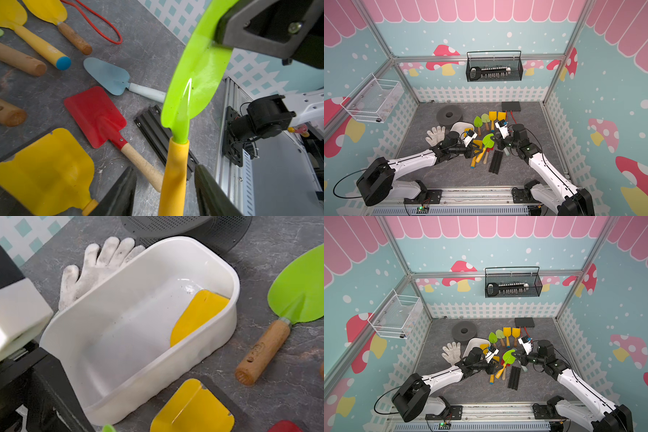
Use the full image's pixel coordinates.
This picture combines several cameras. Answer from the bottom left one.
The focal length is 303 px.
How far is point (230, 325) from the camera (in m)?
0.341
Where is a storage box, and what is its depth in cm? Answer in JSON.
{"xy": [215, 272], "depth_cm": 38.0}
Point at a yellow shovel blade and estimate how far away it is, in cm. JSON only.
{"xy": [199, 310], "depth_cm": 38.9}
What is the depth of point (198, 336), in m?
0.320
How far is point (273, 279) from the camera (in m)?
0.392
